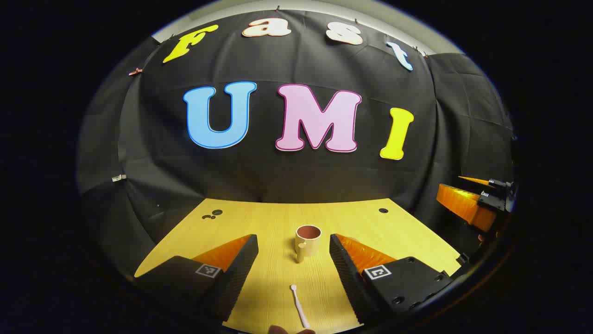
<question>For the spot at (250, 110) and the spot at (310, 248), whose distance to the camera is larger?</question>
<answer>the spot at (250, 110)</answer>
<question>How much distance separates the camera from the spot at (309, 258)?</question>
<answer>approximately 39.4 centimetres</answer>
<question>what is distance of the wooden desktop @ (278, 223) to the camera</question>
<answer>approximately 58.0 centimetres</answer>
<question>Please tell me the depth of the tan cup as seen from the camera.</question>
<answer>approximately 36.6 centimetres</answer>
